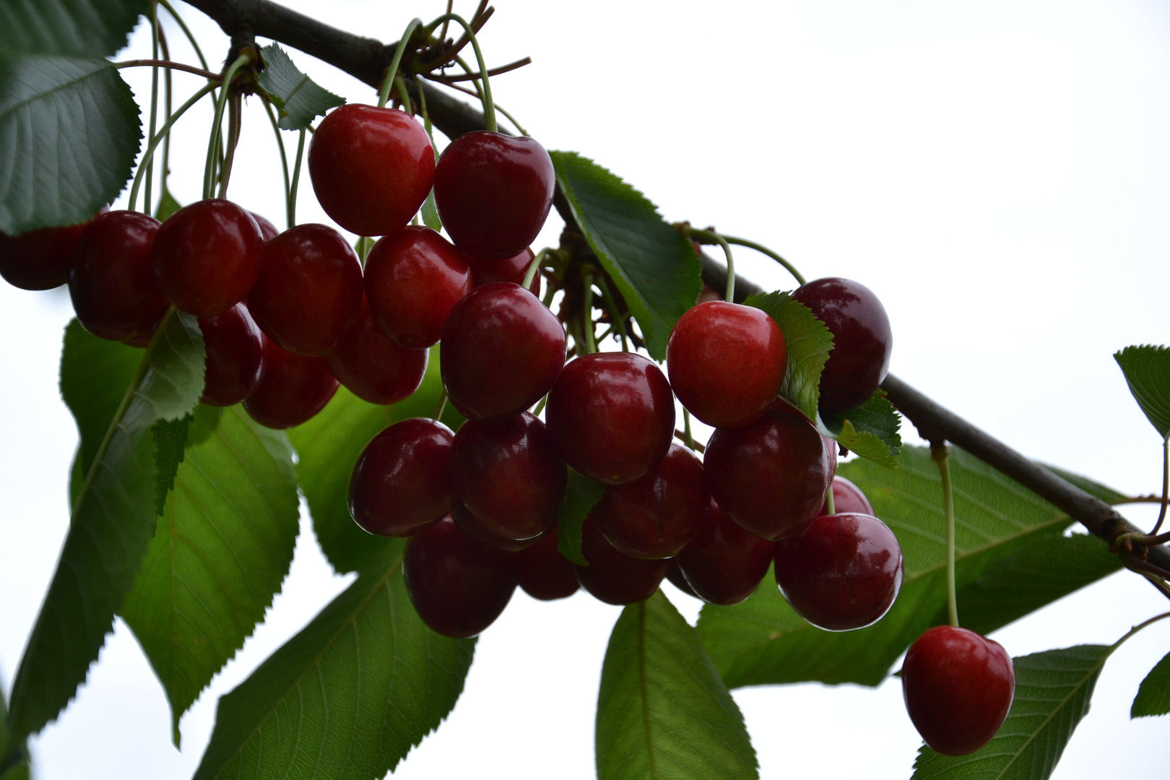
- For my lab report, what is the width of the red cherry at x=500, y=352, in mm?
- approximately 22 mm
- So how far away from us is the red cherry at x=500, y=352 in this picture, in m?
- approximately 0.228 m
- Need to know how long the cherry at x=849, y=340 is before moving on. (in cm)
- approximately 2.4 cm
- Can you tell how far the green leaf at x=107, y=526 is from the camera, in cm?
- approximately 20.7 cm
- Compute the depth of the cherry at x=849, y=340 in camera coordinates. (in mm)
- approximately 239 mm
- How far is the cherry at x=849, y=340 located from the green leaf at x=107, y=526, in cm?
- approximately 13.3 cm
